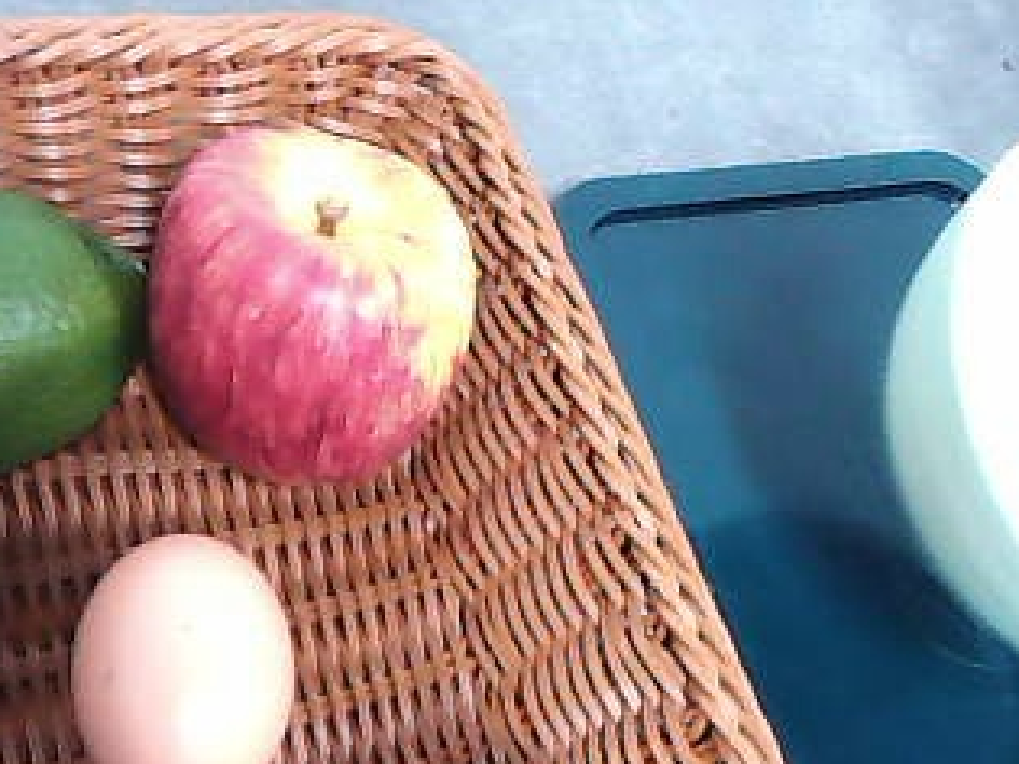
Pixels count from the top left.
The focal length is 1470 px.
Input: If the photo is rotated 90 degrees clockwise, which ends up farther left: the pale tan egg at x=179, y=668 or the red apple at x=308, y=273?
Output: The pale tan egg.
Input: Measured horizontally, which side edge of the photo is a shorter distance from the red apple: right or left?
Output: Left.
